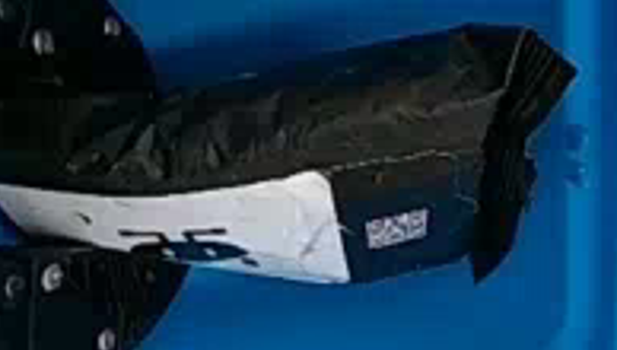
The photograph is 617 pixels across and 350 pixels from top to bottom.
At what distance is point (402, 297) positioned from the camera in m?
0.193

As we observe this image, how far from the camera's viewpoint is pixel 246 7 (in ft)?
0.603

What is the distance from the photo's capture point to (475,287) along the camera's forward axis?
18.7 centimetres

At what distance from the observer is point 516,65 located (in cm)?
12.0

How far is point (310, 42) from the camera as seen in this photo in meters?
0.190

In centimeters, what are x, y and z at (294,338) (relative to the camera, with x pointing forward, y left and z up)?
(18.9, 0.3, -4.4)

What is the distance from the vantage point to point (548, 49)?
11.9 centimetres

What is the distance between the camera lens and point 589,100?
5.29 inches

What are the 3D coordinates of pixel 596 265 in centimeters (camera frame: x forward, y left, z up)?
(15.2, -6.7, -2.1)

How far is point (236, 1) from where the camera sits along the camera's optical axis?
18.3cm

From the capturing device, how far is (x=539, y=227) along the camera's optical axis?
161 millimetres

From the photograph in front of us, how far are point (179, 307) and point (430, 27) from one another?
10.8 centimetres

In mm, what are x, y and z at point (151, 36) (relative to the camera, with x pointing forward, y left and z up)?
(182, 39, 35)
